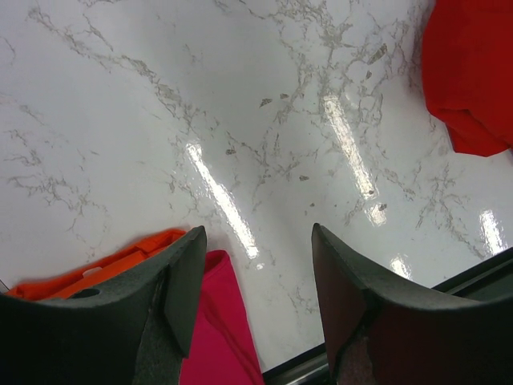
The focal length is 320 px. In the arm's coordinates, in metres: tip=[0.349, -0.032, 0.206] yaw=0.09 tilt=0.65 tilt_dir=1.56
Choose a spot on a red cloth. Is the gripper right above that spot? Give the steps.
Red cloth: at (223, 358)
Spot straight below the gripper: (245, 169)
Gap right in the picture ≈ -0.029 m
Gap up in the picture ≈ -0.195 m
Picture right, in the arm's axes = (cos(yaw), sin(yaw)) = (cos(0.09), sin(0.09)) = (0.996, 0.090)
Picture up, in the arm's axes = (-sin(yaw), cos(yaw)) = (-0.090, 0.996)
Move = gap right × picture right + gap up × picture up = -0.029 × (0.996, 0.090) + (-0.195) × (-0.090, 0.996) = (-0.011, -0.197) m
New position = tip + move = (0.349, -0.032) + (-0.011, -0.197) = (0.338, -0.229) m
Length of the move = √((-0.011)² + (-0.197)²) = 0.197 m
Lined up (within 0.02 m)? 0.197 ≥ 0.02, so no
